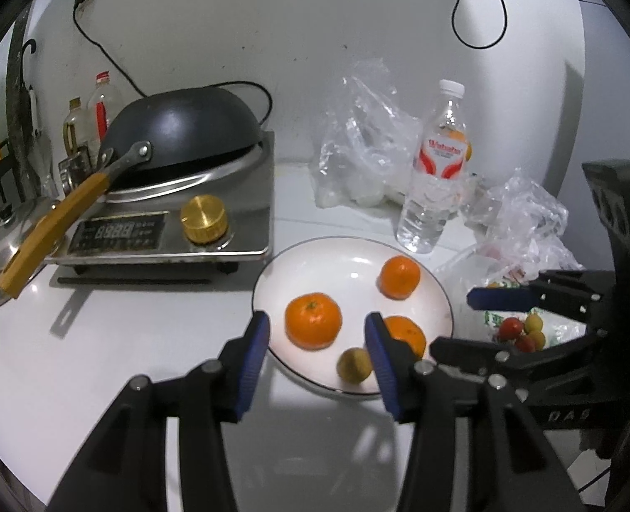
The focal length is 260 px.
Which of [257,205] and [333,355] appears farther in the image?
[257,205]

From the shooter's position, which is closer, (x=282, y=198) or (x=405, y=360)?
(x=405, y=360)

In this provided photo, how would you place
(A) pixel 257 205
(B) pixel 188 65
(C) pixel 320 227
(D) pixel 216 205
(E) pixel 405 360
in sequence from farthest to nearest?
(B) pixel 188 65 → (C) pixel 320 227 → (A) pixel 257 205 → (D) pixel 216 205 → (E) pixel 405 360

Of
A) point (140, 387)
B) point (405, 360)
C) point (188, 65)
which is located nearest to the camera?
point (140, 387)

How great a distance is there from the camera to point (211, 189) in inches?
10.03

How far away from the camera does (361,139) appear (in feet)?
1.088

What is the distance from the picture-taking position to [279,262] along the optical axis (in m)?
0.245

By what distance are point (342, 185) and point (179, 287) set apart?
279mm

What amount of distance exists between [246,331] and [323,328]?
8.7 centimetres

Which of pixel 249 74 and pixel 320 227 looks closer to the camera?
pixel 320 227

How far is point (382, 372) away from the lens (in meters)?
0.084

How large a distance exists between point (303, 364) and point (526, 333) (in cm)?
23.8

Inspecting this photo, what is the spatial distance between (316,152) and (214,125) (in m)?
0.174

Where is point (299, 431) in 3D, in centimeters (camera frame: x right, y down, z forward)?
(-1.1, 12.3, 14.8)

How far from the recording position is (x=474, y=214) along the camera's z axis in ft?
1.240

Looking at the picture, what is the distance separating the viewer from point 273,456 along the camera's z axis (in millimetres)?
130

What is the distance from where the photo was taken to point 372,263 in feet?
0.892

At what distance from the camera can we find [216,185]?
262 millimetres

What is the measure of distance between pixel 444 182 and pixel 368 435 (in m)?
0.268

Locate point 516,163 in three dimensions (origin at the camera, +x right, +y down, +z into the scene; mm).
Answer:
(674, -307, 613)

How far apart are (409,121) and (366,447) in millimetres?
352

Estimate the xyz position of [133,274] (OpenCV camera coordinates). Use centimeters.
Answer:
(-20.4, 2.2, 23.4)

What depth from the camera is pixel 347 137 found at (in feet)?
1.099
